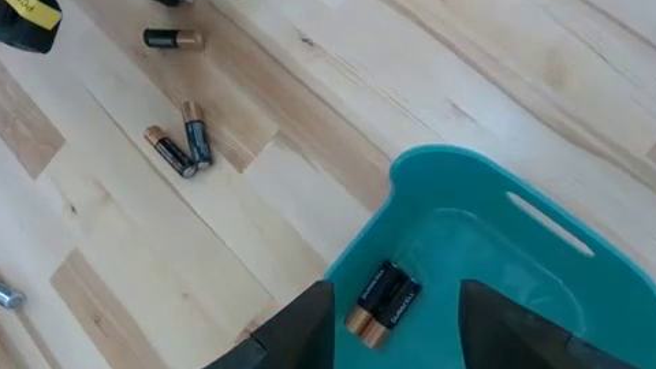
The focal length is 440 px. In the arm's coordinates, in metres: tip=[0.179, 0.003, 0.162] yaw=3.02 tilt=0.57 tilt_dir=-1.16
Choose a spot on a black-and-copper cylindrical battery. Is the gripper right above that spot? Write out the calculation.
Black-and-copper cylindrical battery: at (168, 148)
Going straight down, the gripper lands at: (455, 291)
Offset right in the picture ≈ -0.205 m
Offset up in the picture ≈ 0.103 m
Picture right, in the arm's axes = (cos(yaw), sin(yaw)) = (cos(3.02), sin(3.02)) = (-0.993, 0.121)
Picture up, in the arm's axes = (-sin(yaw), cos(yaw)) = (-0.121, -0.993)
Move = offset right · picture right + offset up · picture up = -0.205 · (-0.993, 0.121) + 0.103 · (-0.121, -0.993) = (0.191, -0.127) m
Goal = tip + move = (0.179, 0.003) + (0.191, -0.127) = (0.370, -0.124) m
Length of the move = √(0.191² + (-0.127)²) = 0.229 m
Lined up (within 0.02 m)? 0.229 ≥ 0.02, so no
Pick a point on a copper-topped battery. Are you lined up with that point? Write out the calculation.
Copper-topped battery: at (159, 37)
Going straight down, the gripper lands at: (455, 291)
Offset right in the picture ≈ -0.216 m
Offset up in the picture ≈ 0.189 m
Picture right, in the arm's axes = (cos(yaw), sin(yaw)) = (cos(3.02), sin(3.02)) = (-0.993, 0.121)
Picture up, in the arm's axes = (-sin(yaw), cos(yaw)) = (-0.121, -0.993)
Move = offset right · picture right + offset up · picture up = -0.216 · (-0.993, 0.121) + 0.189 · (-0.121, -0.993) = (0.192, -0.214) m
Goal = tip + move = (0.179, 0.003) + (0.192, -0.214) = (0.371, -0.211) m
Length of the move = √(0.192² + (-0.214)²) = 0.288 m
Lined up (within 0.02 m)? 0.288 ≥ 0.02, so no
